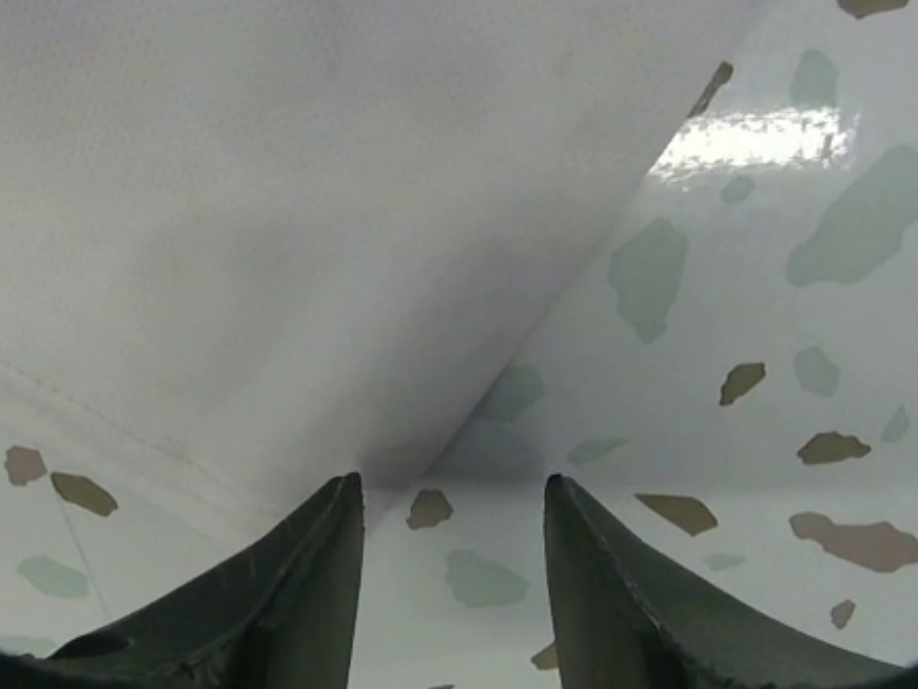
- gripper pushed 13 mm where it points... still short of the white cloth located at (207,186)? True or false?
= true
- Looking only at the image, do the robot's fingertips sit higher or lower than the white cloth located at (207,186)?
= lower
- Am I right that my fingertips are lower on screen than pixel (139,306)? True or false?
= true
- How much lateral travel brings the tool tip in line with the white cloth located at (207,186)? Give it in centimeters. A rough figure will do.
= left by 4
